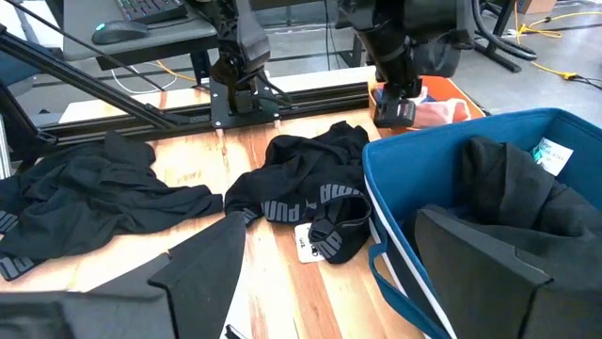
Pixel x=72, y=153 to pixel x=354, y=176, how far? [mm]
It's about 422 mm.
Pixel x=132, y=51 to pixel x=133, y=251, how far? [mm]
It's about 589 mm.
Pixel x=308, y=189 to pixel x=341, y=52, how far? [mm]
It's about 2666 mm.
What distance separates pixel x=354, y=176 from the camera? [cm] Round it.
Estimated at 40 cm.
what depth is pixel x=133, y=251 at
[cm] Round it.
That's 38 cm.
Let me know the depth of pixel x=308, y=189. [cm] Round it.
The depth is 40 cm.
